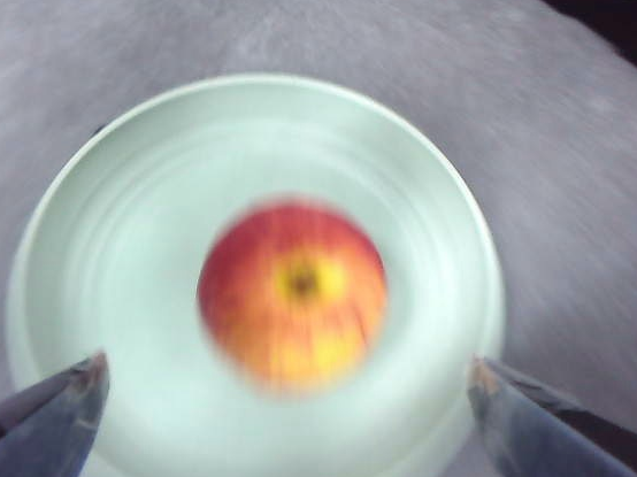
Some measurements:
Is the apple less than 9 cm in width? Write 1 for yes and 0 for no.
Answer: 1
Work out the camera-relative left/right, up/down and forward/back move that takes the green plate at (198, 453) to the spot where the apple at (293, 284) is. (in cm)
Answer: right 3.9 cm, then up 7.2 cm, then back 4.7 cm
